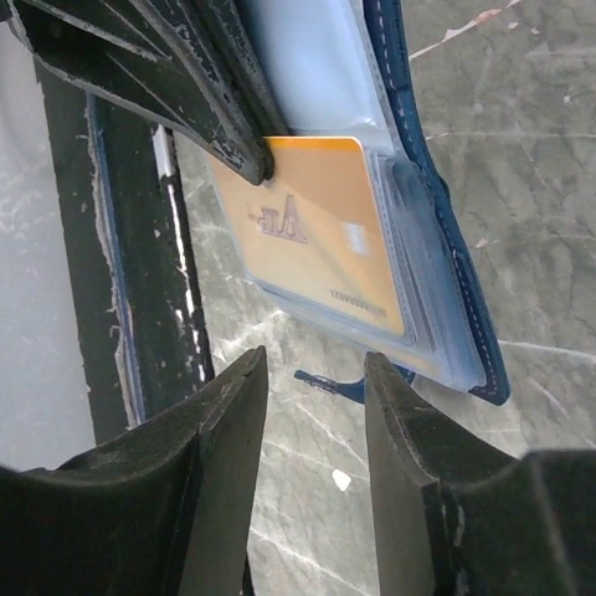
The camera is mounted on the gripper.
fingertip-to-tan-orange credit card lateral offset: 0.3cm left
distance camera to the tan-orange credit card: 15.2cm
